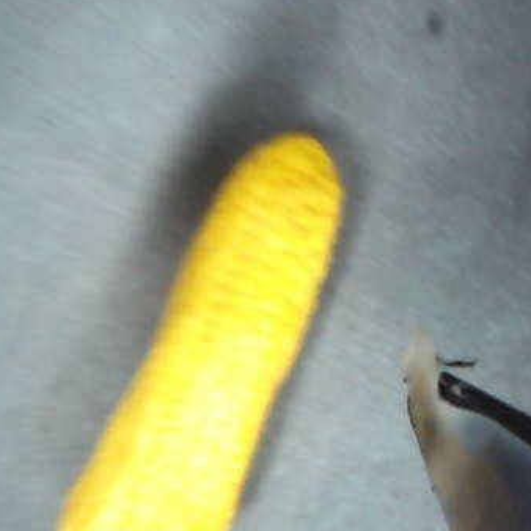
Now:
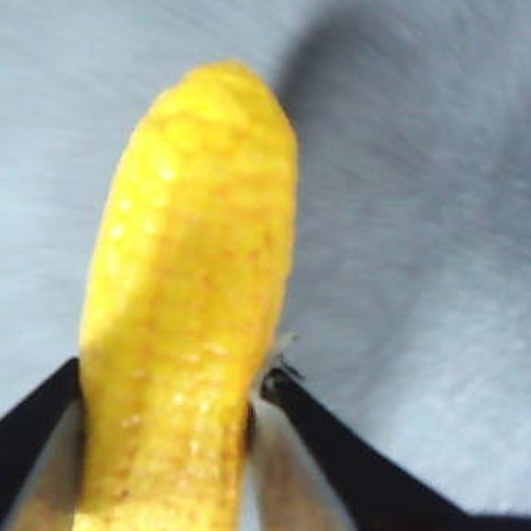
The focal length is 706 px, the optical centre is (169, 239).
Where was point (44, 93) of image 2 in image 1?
out of view
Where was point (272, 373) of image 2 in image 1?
on the gripper
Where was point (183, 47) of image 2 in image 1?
[34, 141]
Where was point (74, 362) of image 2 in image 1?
on the gripper
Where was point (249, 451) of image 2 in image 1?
on the gripper
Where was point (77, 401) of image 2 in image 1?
on the gripper
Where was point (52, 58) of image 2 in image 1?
out of view
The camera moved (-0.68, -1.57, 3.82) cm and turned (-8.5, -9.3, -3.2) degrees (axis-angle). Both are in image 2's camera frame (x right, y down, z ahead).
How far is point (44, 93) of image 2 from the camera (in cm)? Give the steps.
In image 1: out of view, so can't triangulate
Depth by eye ≈ 17.8 cm
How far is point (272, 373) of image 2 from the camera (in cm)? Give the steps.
In image 1: it moves with the camera, so can't triangulate
Depth by eye ≈ 12.3 cm
